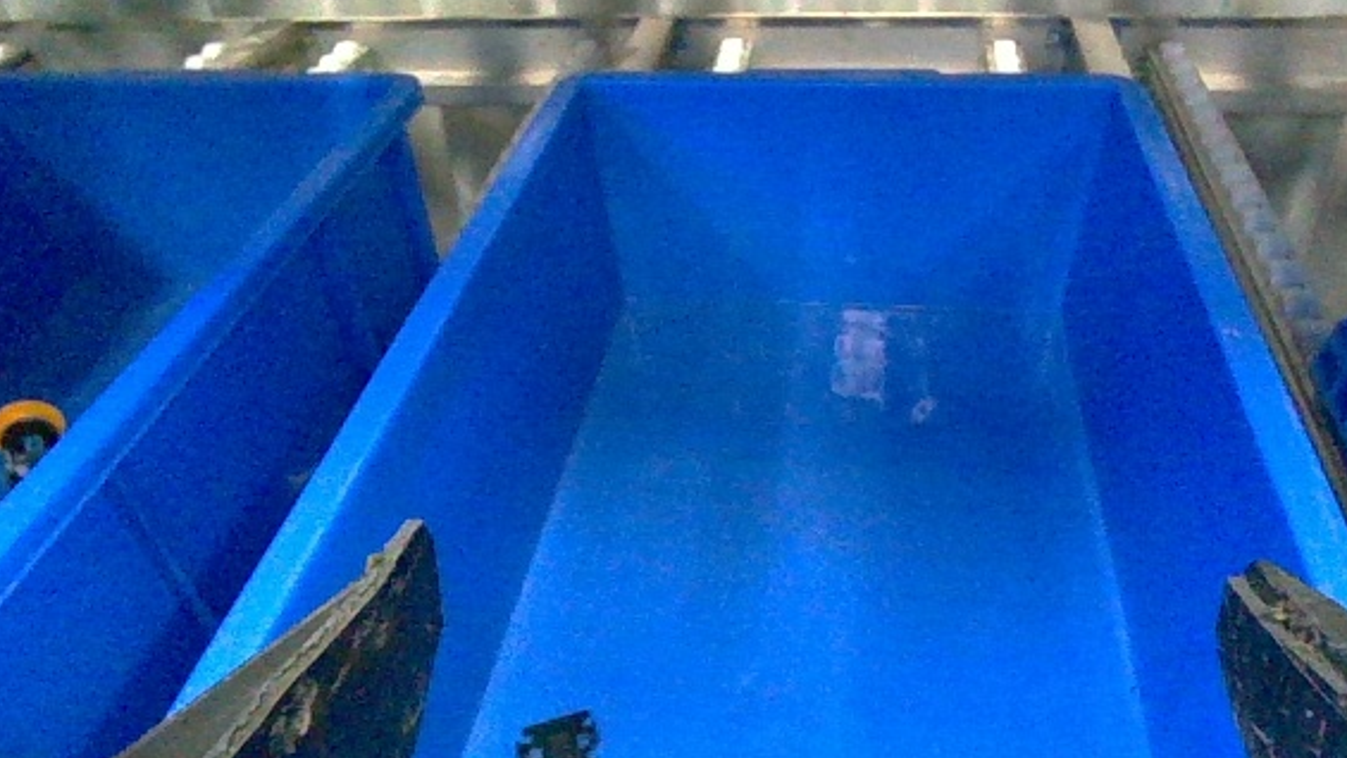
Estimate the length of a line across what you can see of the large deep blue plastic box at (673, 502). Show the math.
True span ≈ 35.9 cm
Edges: (302, 501), (1336, 504)
Span in the image = sqrt((1336 - 302)^2 + (504 - 501)^2) = 1034 px
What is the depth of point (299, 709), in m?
0.07
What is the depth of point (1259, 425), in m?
0.36
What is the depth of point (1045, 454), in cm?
58.1
